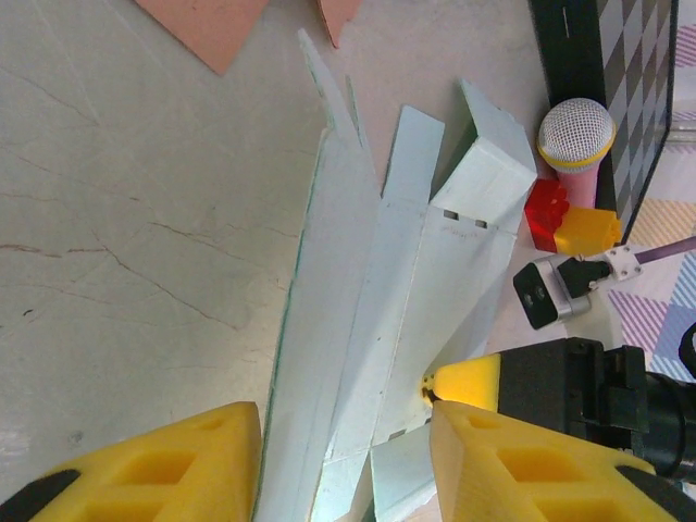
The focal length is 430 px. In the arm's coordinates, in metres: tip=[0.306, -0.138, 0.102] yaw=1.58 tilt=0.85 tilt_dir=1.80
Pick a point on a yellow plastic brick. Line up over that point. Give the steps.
Yellow plastic brick: pixel (588, 231)
Spot straight below the gripper: (163, 320)
Offset right in the picture ≈ 0.329 m
Offset up in the picture ≈ -0.016 m (measured in the arm's xy plane; from this camera angle, the point appears above the landing spot)
Picture right, in the arm's axes = (cos(yaw), sin(yaw)) = (cos(1.58), sin(1.58)) = (-0.009, 1.000)
Picture up, in the arm's axes = (-sin(yaw), cos(yaw)) = (-1.000, -0.009)
Move = offset right × picture right + offset up × picture up = 0.329 × (-0.009, 1.000) + (-0.016) × (-1.000, -0.009) = (0.013, 0.329) m
Target = tip + move = (0.306, -0.138) + (0.013, 0.329) = (0.319, 0.191) m
Length of the move = √(0.013² + 0.329²) = 0.329 m
Lined up already (within 0.02 m)? 0.329 ≥ 0.02, so no
